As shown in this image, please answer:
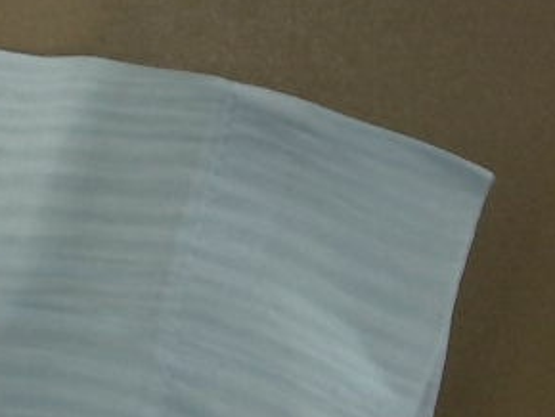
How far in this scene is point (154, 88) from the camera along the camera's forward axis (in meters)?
0.17

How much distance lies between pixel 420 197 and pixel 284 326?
1.40 inches

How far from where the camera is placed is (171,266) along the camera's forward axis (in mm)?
166

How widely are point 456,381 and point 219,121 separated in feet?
0.22

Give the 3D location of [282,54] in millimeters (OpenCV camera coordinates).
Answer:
(1, -30, 172)

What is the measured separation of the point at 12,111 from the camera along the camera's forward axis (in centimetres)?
16.5

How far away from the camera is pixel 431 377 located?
17.0 cm

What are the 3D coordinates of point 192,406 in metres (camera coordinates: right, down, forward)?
(-0.016, 0.036, 0.163)

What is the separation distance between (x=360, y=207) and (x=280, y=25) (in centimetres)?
3.9

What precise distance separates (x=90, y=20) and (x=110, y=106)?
18 millimetres

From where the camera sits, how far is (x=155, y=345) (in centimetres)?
16.4

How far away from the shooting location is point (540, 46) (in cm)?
17.7

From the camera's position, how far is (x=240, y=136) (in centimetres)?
16.9

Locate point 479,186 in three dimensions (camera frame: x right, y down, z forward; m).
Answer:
(0.038, -0.004, 0.173)

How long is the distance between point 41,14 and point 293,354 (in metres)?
0.08

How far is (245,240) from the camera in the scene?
16.8cm

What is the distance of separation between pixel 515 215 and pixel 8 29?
10.4 centimetres

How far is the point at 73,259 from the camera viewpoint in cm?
16.4
